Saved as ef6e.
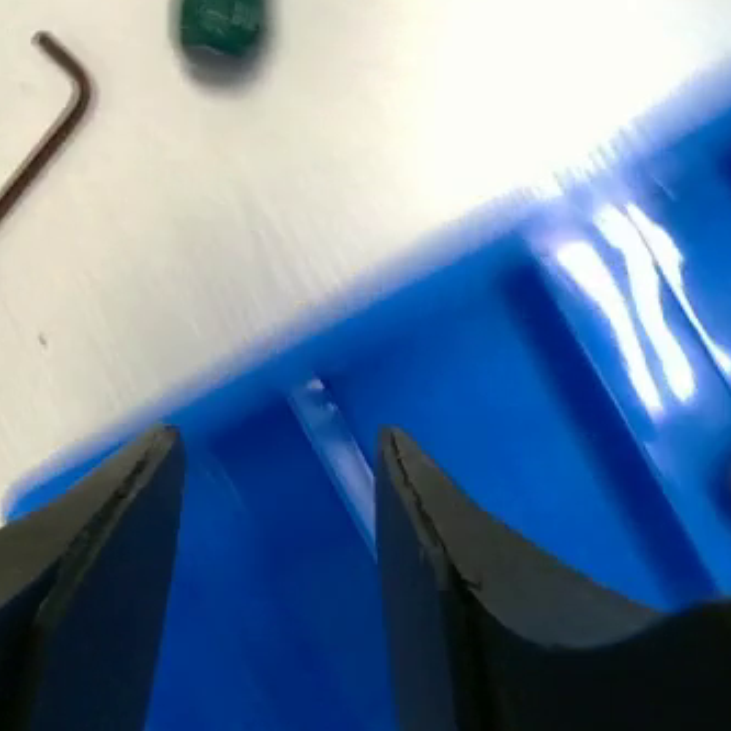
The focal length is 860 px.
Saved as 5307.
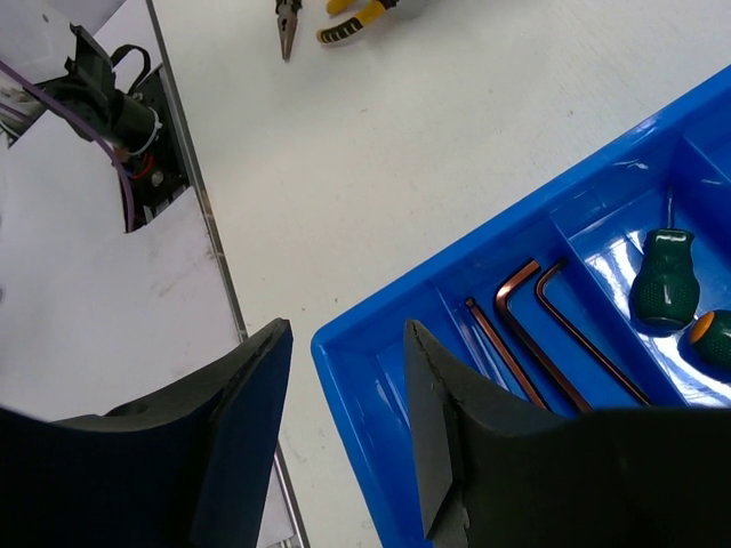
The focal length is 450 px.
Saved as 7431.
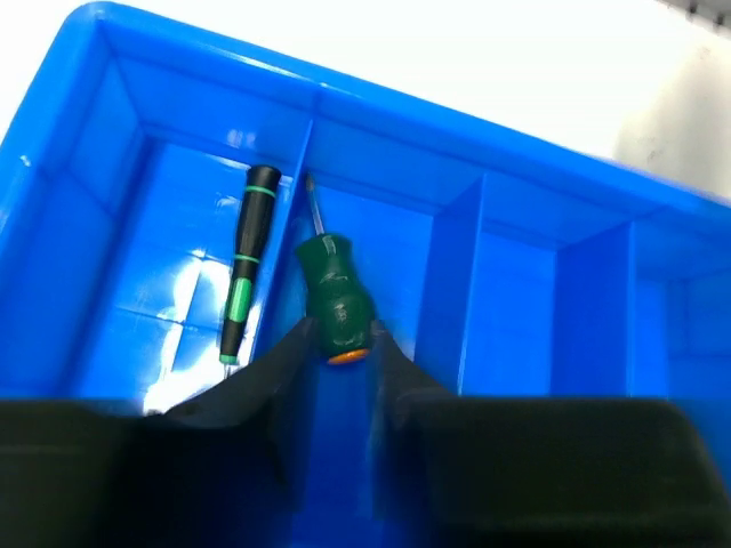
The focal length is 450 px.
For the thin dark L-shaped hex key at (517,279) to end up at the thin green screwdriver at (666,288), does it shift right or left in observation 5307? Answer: right
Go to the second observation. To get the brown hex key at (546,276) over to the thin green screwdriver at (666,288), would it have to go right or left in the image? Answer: right
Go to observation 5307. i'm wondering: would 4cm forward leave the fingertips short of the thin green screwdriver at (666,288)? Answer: yes
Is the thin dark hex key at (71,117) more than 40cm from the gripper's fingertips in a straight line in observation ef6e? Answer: no
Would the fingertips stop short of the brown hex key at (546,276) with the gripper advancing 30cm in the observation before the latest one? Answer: no
